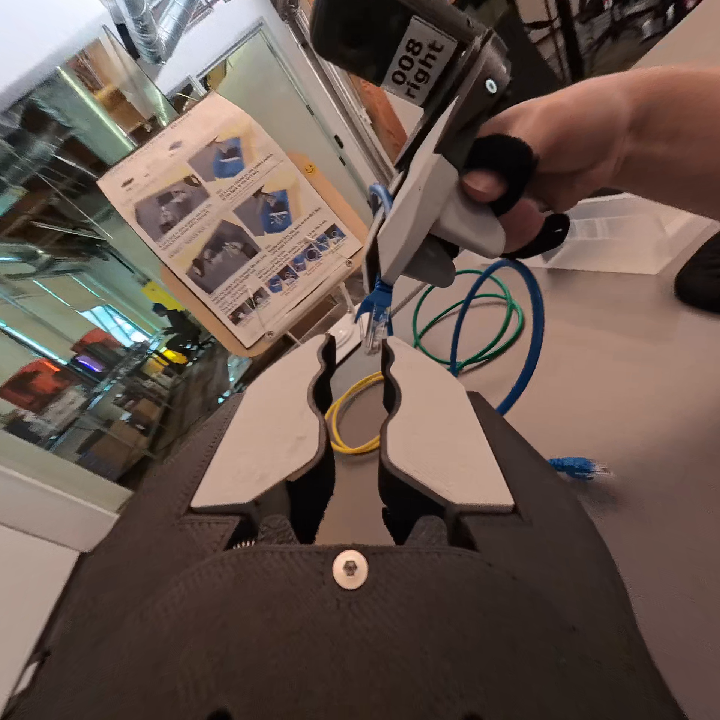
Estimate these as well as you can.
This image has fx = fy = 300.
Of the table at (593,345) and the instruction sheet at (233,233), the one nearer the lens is the table.
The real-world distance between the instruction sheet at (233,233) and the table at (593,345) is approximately 54.6 centimetres.
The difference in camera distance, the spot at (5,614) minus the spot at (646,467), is 177.7 centimetres.
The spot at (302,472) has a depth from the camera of 7.0 centimetres.
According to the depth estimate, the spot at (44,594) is 222.2 centimetres from the camera.
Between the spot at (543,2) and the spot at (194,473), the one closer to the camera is the spot at (194,473).
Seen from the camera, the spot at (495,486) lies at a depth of 6.7 centimetres.
